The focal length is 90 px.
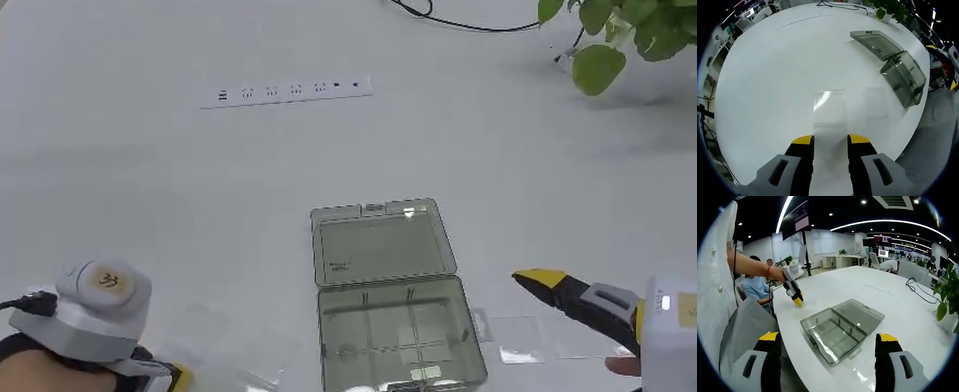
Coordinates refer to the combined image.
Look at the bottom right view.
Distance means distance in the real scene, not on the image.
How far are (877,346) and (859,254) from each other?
4.567 meters

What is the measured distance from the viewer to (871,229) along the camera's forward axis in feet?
12.764

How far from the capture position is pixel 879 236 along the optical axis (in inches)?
71.53

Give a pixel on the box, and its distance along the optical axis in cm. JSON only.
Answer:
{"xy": [842, 328], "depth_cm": 26.0}

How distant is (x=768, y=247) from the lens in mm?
3462

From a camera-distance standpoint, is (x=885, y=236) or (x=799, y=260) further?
(x=885, y=236)

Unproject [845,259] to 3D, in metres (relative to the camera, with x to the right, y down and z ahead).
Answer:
(0.808, -1.712, 3.756)

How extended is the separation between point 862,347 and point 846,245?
6.711 meters

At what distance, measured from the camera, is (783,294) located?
0.547 metres

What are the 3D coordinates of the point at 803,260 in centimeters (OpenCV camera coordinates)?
(-27.9, -39.5, 88.5)

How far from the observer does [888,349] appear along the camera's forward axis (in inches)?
2.45

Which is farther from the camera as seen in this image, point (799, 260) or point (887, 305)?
point (799, 260)

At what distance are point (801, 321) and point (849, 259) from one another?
4.237 m

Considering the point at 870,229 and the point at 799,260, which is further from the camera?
the point at 870,229

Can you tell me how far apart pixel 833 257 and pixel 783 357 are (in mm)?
5110

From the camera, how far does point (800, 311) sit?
0.362 meters

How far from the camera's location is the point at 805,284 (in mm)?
660

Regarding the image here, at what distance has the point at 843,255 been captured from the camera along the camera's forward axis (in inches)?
144.06
